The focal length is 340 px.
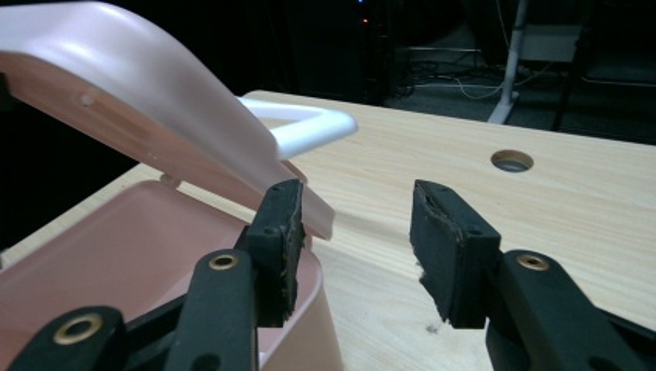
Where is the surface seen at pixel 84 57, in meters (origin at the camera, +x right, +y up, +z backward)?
(-0.080, 0.042, -0.110)

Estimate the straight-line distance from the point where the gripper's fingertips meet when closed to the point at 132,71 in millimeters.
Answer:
88

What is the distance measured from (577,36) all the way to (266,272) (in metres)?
1.733

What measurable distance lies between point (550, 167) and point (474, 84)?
1711 mm

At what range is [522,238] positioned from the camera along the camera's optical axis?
0.338m

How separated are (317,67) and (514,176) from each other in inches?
58.69

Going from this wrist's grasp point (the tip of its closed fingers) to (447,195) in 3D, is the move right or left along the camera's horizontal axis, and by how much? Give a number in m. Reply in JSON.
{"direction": "right", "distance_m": 0.024}

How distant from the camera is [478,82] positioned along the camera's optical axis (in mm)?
1923

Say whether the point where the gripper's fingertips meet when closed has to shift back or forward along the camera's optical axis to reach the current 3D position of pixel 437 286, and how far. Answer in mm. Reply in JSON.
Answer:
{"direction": "back", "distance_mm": 28}

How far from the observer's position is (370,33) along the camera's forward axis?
1757mm

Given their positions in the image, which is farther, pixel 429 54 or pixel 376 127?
pixel 429 54

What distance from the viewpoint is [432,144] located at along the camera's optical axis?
487 mm

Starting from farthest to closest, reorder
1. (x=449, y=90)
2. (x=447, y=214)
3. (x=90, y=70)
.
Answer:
(x=449, y=90) → (x=90, y=70) → (x=447, y=214)

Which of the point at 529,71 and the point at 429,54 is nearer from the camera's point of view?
the point at 529,71

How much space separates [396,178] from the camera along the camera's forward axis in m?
0.442

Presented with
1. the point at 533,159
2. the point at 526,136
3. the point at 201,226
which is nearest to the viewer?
the point at 201,226

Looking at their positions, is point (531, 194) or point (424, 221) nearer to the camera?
point (424, 221)

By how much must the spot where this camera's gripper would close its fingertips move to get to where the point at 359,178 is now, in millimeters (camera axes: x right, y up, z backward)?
(35, 15, -341)

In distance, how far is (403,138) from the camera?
0.511 metres

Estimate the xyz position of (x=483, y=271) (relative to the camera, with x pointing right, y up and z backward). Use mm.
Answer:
(34, -19, -73)

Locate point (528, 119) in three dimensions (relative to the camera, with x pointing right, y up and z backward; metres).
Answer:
(0.938, 0.305, -1.562)

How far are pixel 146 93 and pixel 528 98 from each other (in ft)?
6.461

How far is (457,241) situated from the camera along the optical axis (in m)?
0.073

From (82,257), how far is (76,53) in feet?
0.770

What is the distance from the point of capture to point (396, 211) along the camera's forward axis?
1.301 ft

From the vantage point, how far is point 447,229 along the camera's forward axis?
7.8cm
